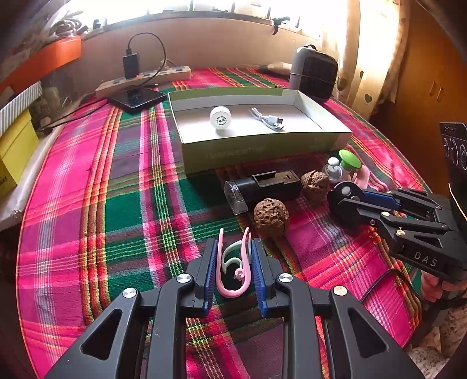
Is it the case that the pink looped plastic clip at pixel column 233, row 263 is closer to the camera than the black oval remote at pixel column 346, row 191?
Yes.
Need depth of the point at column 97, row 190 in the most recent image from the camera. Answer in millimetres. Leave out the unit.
145
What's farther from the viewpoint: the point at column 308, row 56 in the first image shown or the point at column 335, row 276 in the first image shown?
point at column 308, row 56 in the first image shown
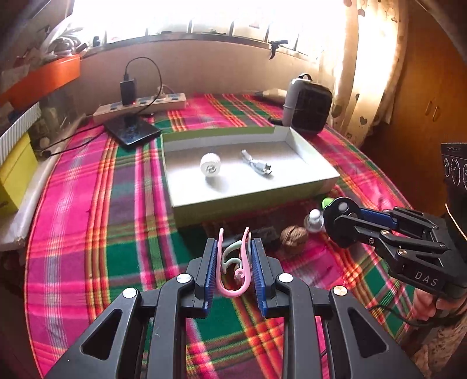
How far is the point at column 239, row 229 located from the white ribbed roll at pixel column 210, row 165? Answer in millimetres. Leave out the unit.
91
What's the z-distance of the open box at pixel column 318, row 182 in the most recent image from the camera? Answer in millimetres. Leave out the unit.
223
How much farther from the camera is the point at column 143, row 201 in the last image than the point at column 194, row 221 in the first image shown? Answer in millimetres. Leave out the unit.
60
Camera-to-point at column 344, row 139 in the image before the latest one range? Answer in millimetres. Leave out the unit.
217
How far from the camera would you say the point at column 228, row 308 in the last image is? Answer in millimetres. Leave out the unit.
137
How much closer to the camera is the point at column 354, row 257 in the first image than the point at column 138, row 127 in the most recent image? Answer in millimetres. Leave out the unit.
171
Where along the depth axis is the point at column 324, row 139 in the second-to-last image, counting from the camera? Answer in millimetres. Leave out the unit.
200
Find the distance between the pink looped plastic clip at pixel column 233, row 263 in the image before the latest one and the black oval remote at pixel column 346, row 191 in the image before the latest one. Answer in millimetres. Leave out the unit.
125
